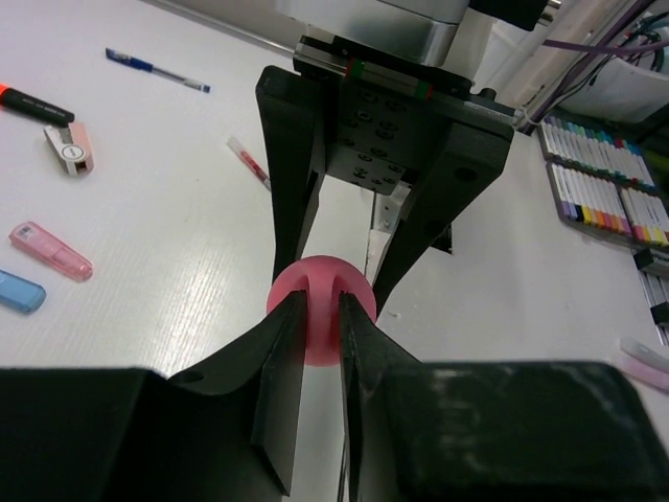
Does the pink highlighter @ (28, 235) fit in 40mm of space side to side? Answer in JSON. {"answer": true}
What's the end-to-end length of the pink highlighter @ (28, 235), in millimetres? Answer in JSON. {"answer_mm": 87}
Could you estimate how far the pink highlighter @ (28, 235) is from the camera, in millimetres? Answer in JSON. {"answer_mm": 411}
